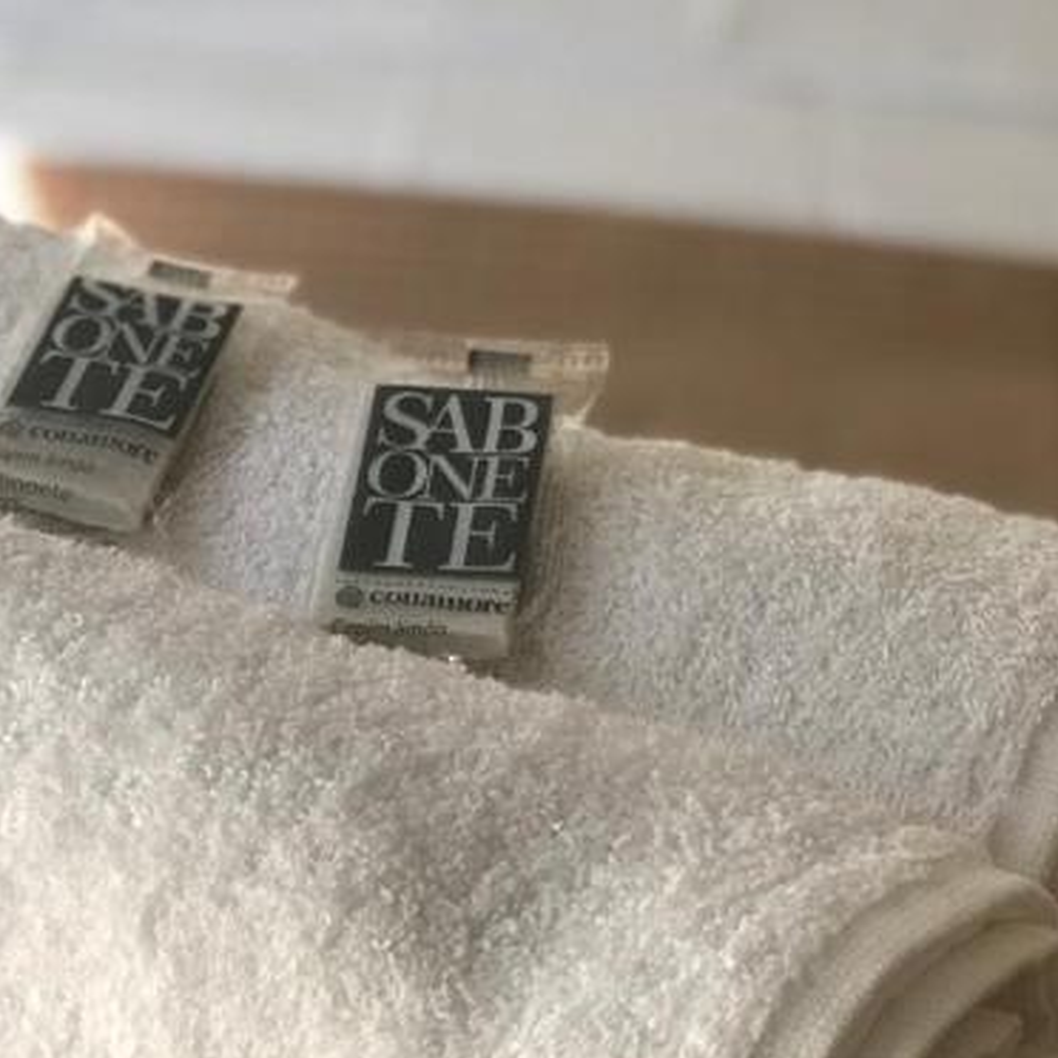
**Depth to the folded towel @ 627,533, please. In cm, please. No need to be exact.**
Around 86 cm.

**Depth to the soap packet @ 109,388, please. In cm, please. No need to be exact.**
Around 89 cm.

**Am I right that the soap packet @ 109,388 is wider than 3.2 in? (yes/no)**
No

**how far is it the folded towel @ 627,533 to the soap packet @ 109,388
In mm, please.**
Around 106 mm.

